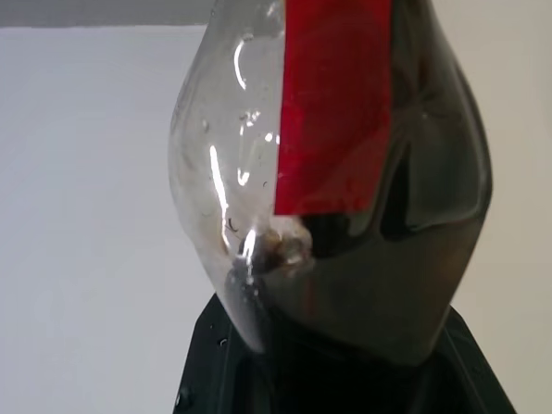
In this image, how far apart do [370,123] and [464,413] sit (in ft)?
0.225

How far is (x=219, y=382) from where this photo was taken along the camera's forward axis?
0.061 meters

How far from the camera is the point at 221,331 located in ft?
0.224

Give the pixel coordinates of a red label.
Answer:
(335, 93)

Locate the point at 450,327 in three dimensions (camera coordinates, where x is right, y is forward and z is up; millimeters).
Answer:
(34, 70, -24)

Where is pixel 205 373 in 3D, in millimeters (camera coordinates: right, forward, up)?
(-12, 63, -29)

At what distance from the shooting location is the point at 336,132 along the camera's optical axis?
10.0 cm

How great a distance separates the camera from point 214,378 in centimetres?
6.2

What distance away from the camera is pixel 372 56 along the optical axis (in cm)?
9.1

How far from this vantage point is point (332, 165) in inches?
4.05

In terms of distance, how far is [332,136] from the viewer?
0.101 meters

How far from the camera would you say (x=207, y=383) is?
6.1 centimetres
